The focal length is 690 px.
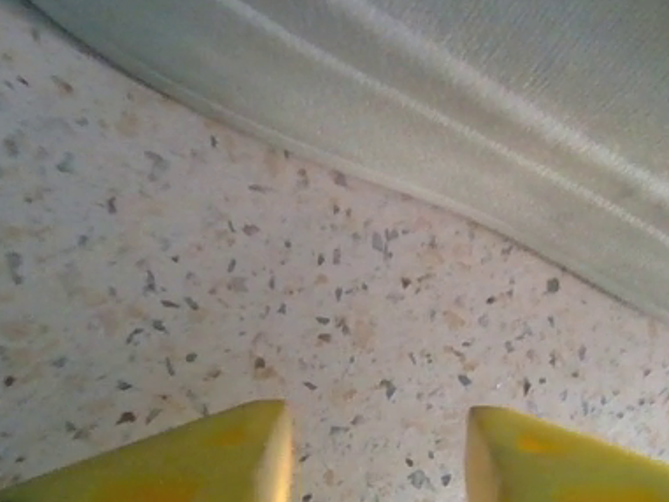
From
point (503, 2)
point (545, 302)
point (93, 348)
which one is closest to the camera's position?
point (503, 2)

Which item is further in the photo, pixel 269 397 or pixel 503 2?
pixel 269 397

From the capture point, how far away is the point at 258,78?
0.347 feet

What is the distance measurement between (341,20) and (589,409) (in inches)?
4.08

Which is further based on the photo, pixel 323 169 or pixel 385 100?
pixel 323 169

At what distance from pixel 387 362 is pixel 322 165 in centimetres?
4.0

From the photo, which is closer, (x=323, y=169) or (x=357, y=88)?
(x=357, y=88)

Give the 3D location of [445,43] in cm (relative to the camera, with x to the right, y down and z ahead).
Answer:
(1.6, -2.9, 9.4)

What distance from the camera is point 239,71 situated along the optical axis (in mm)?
106

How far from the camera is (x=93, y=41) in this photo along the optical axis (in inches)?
4.42

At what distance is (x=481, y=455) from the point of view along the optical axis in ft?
0.27

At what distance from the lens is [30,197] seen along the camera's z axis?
0.362 ft

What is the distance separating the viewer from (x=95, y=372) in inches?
4.39

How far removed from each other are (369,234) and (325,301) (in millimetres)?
16

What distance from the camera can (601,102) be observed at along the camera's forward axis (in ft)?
0.32

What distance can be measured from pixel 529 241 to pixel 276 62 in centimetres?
7.0

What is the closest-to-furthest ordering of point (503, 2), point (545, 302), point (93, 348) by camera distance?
point (503, 2) < point (93, 348) < point (545, 302)

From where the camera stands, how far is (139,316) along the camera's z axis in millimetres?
115

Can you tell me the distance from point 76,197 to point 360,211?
0.05 meters

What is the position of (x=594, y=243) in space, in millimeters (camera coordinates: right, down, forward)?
(51, -2, 133)

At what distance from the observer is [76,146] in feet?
0.37

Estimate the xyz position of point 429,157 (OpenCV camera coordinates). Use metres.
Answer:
(0.017, -0.017, 0.119)
